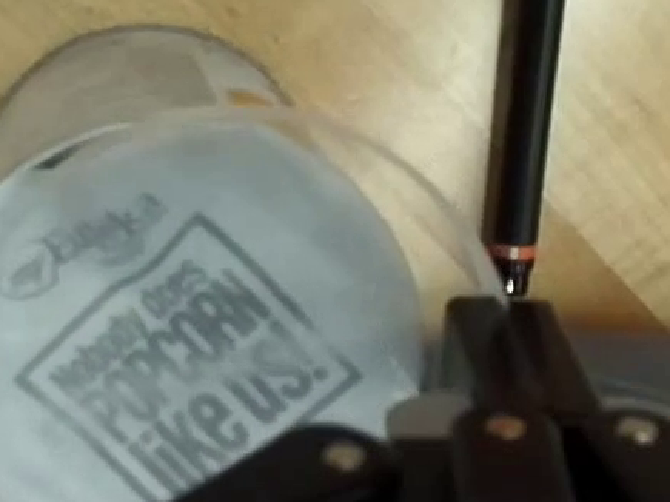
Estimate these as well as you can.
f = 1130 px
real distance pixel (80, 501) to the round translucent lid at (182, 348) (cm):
2.9
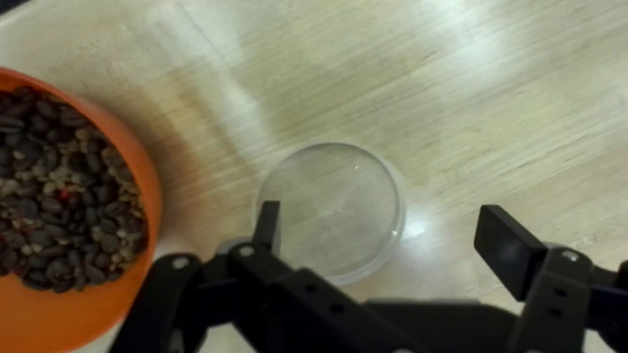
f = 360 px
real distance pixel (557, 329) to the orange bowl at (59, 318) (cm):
19.8
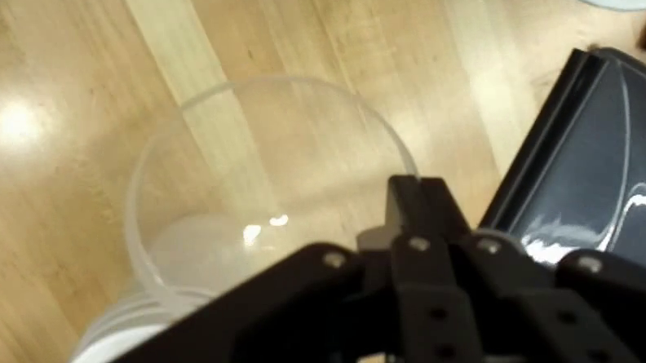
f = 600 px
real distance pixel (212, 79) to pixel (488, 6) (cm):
13.3
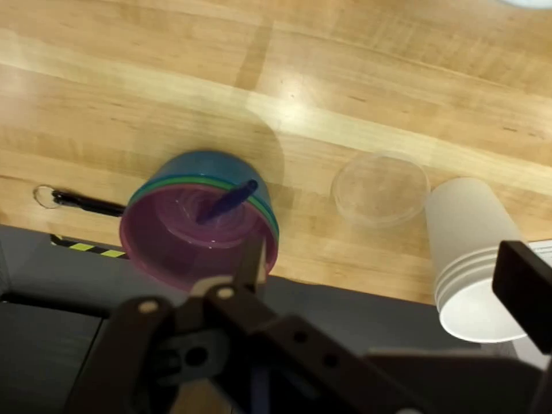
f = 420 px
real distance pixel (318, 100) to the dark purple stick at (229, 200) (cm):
10.6
